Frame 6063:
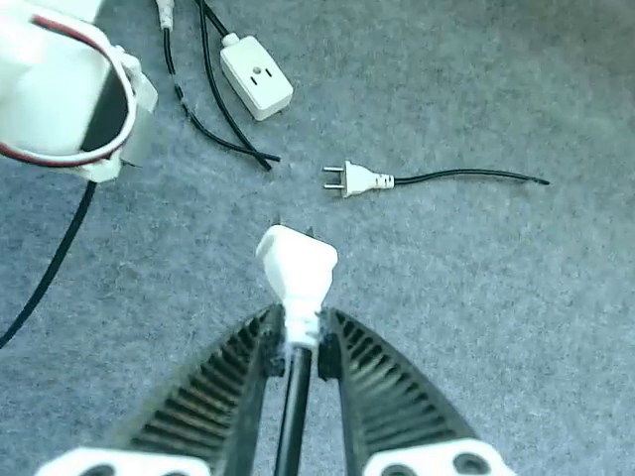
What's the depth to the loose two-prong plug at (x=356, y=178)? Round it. 30 cm
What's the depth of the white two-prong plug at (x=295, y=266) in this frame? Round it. 14 cm
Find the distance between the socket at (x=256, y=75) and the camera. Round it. 29 cm
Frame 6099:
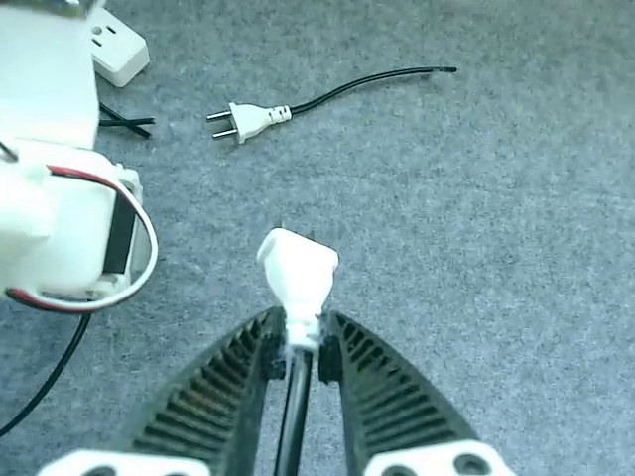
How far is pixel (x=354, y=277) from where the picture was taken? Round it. 28 cm
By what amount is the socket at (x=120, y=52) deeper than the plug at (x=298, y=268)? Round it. 12 cm
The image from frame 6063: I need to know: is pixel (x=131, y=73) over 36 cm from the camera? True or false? false
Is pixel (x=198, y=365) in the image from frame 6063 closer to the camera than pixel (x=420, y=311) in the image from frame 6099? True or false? true
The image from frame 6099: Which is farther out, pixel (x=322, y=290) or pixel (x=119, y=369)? pixel (x=119, y=369)
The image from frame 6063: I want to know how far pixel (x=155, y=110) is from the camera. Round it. 30 cm
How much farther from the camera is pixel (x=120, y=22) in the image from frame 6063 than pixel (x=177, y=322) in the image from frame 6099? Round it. 4 cm
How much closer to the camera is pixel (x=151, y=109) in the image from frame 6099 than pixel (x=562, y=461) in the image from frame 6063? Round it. 5 cm
